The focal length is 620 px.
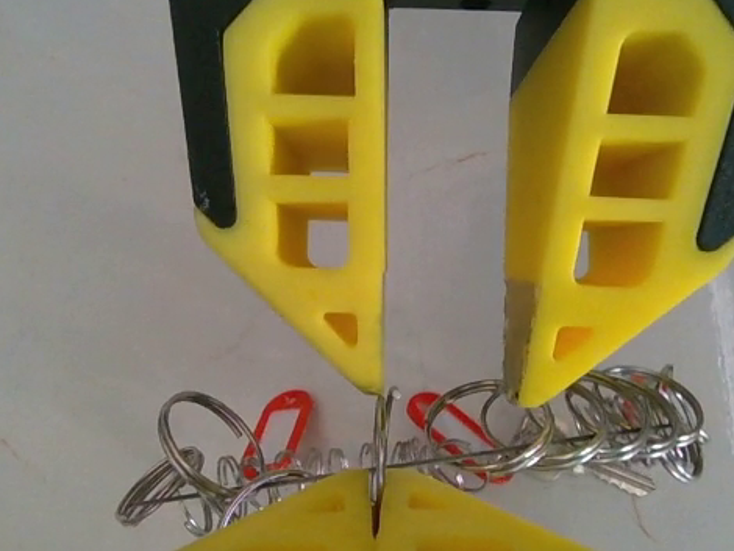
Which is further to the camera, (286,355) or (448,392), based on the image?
(286,355)

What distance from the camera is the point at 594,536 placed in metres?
0.23

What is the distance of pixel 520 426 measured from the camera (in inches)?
9.42

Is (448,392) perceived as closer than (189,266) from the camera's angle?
Yes

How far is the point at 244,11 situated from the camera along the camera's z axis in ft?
0.25

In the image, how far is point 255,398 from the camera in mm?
273

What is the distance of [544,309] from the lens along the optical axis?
8.7cm

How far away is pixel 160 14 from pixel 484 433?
0.29 m

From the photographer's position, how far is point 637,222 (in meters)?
0.08

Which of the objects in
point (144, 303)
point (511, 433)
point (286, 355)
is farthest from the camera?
point (144, 303)

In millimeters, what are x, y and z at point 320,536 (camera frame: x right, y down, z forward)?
(-5, 30, 71)

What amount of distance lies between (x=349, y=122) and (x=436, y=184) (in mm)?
208

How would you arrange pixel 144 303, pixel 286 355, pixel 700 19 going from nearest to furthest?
pixel 700 19 < pixel 286 355 < pixel 144 303

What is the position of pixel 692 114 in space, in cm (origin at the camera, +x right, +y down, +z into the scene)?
(4.1, -2.0, 7.7)

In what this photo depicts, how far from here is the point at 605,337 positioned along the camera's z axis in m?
0.09

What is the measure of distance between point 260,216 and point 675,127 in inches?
2.19

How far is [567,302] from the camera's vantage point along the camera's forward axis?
87 millimetres

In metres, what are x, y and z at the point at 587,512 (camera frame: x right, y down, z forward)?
(0.084, 0.091, 0.233)

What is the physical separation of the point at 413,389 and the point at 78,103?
246 mm

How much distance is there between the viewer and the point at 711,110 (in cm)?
7.6

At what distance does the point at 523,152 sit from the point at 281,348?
0.632 ft

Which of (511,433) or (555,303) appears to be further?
(511,433)

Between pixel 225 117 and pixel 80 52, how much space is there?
1.076 feet
